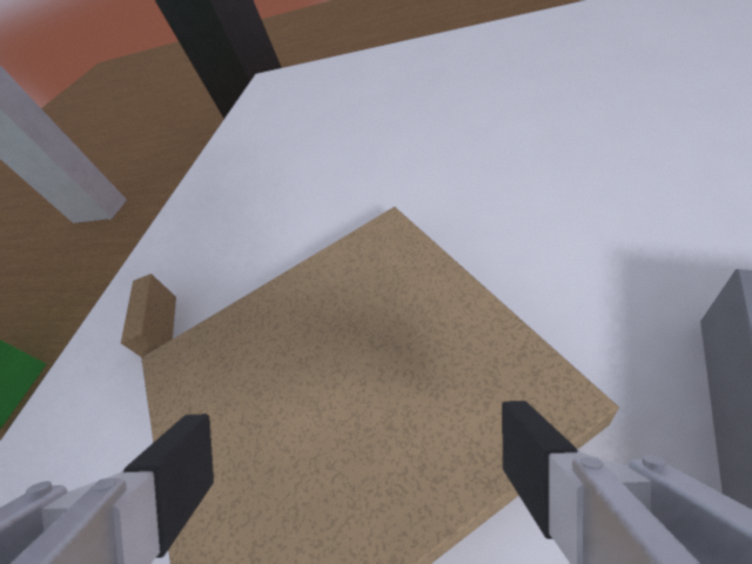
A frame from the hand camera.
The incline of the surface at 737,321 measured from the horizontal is 90 deg.
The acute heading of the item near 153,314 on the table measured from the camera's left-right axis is 74 deg.
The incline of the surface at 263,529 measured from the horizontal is 0 deg.
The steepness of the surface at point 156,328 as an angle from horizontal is 90 deg.
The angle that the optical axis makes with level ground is 48 deg.
